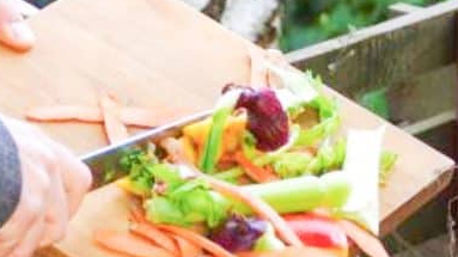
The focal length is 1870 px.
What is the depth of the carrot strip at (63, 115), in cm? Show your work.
Edge pixels: (25, 113), (102, 115)
Real size ≈ 10.9 cm
Apparent size = √((102 - 25)² + (115 - 113)²) = 77 px
Distance from the camera = focal length × real size / apparent size = 1870 × 10.9 / 77 = 264.7 cm
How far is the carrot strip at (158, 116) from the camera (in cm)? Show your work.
Edge pixels: (119, 115), (189, 115)
Real size ≈ 10.0 cm
Apparent size = 189 - 119 = 70 px
Distance from the camera = focal length × real size / apparent size = 1870 × 10.0 / 70 = 267.1 cm
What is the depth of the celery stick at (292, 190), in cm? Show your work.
Edge pixels: (251, 193), (348, 178)
Real size ≈ 13.1 cm
Apparent size = √((348 - 251)² + (193 - 178)²) = 98 px
Distance from the camera = focal length × real size / apparent size = 1870 × 13.1 / 98 = 250.0 cm
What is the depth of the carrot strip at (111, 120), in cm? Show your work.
Edge pixels: (105, 95), (118, 142)
Real size ≈ 6.9 cm
Apparent size = √((118 - 105)² + (142 - 95)²) = 49 px
Distance from the camera = focal length × real size / apparent size = 1870 × 6.9 / 49 = 263.3 cm
